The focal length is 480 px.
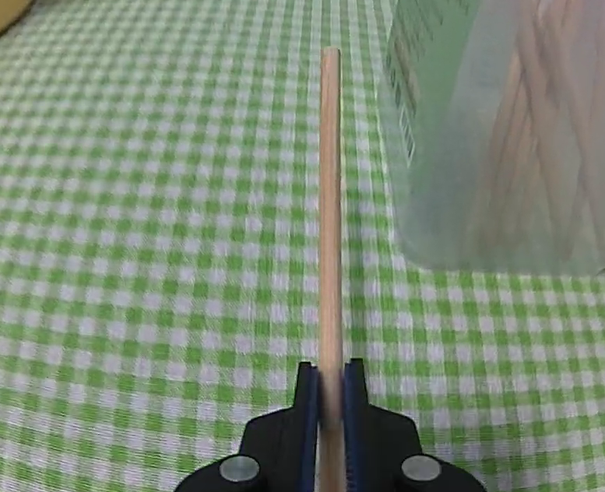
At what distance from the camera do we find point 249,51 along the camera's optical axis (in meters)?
0.294

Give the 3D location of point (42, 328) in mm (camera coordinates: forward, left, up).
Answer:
(186, 114, -35)

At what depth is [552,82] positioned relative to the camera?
118 millimetres

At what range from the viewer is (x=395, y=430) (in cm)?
9.4

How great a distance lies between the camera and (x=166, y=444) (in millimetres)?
169

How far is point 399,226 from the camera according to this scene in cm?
22.3

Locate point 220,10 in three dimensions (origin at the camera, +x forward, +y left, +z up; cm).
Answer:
(31.8, 6.1, 17.2)

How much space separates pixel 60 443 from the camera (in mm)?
162

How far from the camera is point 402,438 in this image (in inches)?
3.61

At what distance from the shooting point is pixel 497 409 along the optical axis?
18.9 centimetres

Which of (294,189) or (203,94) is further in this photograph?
(203,94)

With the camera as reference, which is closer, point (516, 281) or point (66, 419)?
point (66, 419)

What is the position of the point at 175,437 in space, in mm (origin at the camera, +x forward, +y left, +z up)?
(171, 50, -74)

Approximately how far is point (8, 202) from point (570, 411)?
0.298 m

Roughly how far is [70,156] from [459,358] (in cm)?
22.1

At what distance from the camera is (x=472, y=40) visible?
0.127 m

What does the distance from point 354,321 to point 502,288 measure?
7.9cm

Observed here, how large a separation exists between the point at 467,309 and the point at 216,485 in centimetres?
16.8

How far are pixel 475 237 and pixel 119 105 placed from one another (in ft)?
0.679

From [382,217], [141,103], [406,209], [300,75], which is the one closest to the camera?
[406,209]

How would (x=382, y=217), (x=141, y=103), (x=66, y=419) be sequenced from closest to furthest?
(x=66, y=419) < (x=382, y=217) < (x=141, y=103)

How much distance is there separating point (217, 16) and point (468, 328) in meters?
0.266

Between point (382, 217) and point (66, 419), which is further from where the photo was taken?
point (382, 217)
